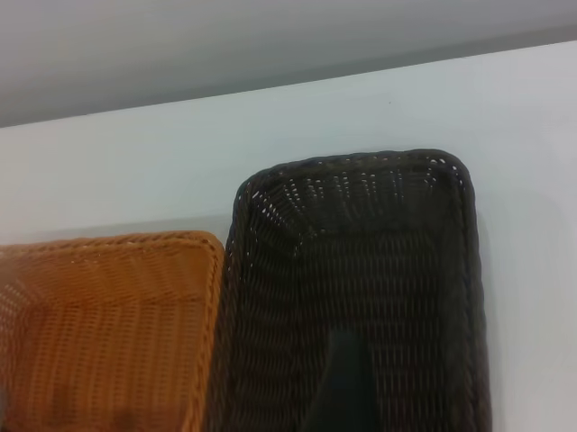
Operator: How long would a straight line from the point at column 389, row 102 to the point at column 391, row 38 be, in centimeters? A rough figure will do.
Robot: 11 centimeters
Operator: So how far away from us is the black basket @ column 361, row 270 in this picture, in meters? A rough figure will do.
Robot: 0.52 meters
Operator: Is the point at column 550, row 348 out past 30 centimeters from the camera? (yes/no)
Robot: yes
